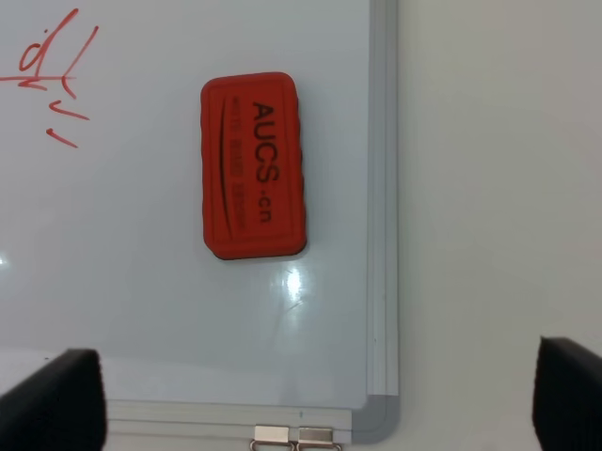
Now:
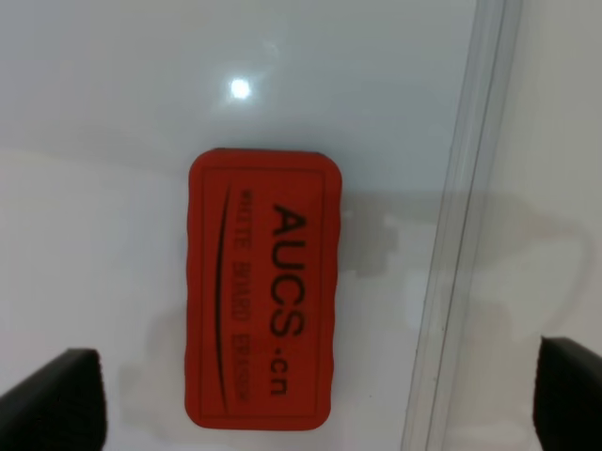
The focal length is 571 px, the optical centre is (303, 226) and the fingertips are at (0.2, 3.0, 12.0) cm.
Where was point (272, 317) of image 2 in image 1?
[257, 170]
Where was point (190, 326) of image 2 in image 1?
[204, 183]
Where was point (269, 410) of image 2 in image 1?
[260, 233]
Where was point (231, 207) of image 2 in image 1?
[227, 107]
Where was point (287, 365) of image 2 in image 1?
[270, 201]
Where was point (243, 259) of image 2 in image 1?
[236, 137]
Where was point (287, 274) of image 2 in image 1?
[265, 143]
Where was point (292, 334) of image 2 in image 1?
[271, 180]
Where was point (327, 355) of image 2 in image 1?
[296, 192]
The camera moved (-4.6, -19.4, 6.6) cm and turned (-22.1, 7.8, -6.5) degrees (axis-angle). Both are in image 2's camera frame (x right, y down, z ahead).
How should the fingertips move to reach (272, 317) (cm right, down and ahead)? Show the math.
In image 1: (257, 170)
Lens distortion: small
Without the rotation = (257, 170) rotated by (22.1, -7.8, 6.5) degrees = (187, -89)
Disparity in y = -89 - 317 = -406 px
Pixels from centre = -89 - 226 = -315 px
Depth = (focal length × move down - pixels from centre × move ahead) / disparity = (571 × (-19.4) - (-315) × 6.6) / (-406) = (-11077.4 - (-2079)) / (-406) = -8998.4 / (-406) = 22.2 cm
Right of the camera = (x - centre x) × depth / focal length = (272 - 303) × 22.2 / 571 = -1.2 cm
Down from the camera = (y - centre y) × depth / focal length = (317 - 226) × 22.2 / 571 = 3.5 cm
From the fingertips = (right, down, depth) - fingertips = (-1.2, 3.5, 22.2) - (0.2, 3.0, 12.0) = (-1.4, 0.5, 10.2) cm
Would closing now pinch that exact spot? no
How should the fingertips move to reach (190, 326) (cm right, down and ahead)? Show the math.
In image 1: (204, 183)
Lens distortion: small
Without the rotation = (204, 183) rotated by (22.1, -7.8, 6.5) degrees = (124, -82)
Disparity in y = -82 - 326 = -408 px
Pixels from centre = -82 - 226 = -308 px
Depth = (focal length × move down - pixels from centre × move ahead) / disparity = (571 × (-19.4) - (-308) × 6.6) / (-408) = (-11077.4 - (-2032.8)) / (-408) = -9044.6 / (-408) = 22.2 cm
Right of the camera = (x - centre x) × depth / focal length = (190 - 303) × 22.2 / 571 = -4.4 cm
Down from the camera = (y - centre y) × depth / focal length = (326 - 226) × 22.2 / 571 = 3.9 cm
From the fingertips = (right, down, depth) - fingertips = (-4.4, 3.9, 22.2) - (0.2, 3.0, 12.0) = (-4.6, 0.9, 10.2) cm
Would closing now pinch that exact spot? no
